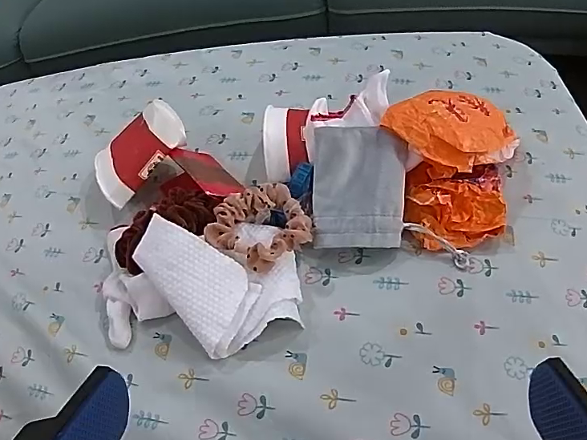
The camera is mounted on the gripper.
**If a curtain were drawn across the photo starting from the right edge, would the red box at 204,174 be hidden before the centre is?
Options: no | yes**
no

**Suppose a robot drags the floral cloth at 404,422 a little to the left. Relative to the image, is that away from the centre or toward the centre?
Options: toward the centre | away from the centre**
toward the centre

